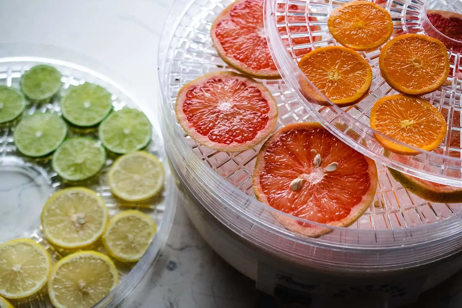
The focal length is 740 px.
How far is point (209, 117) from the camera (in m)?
0.562
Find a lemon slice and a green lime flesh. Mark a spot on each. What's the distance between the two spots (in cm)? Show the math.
Lemon slice: at (74, 218), depth ≈ 62.3 cm
Green lime flesh: at (125, 131), depth ≈ 66.9 cm
Difference in the image plane ≈ 8.4 cm
Depth difference = 66.9 - 62.3 = 4.6 cm
Distance = √(difference in the image plane² + depth difference²) = √(8.4² + 4.6²) = 9.6 cm
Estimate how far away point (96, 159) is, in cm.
65.8
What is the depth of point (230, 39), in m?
0.598
